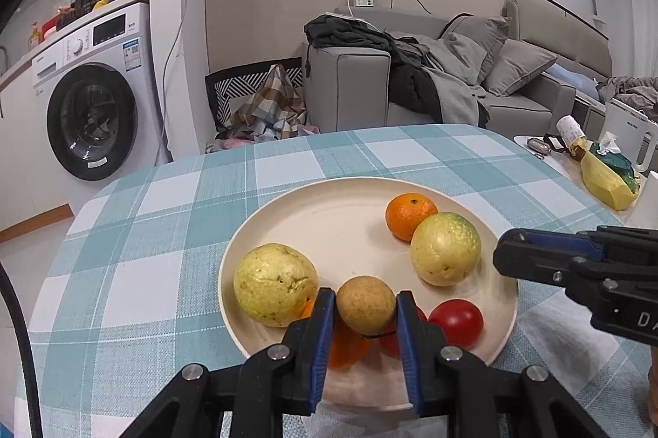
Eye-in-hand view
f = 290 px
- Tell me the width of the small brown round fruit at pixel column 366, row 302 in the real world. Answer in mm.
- 25 millimetres
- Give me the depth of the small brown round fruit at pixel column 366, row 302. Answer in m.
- 0.109 metres
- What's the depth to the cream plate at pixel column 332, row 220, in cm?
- 23.9 centimetres
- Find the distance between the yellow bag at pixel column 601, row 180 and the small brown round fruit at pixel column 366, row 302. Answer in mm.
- 629 millimetres
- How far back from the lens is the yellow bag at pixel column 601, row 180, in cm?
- 45.5 centimetres
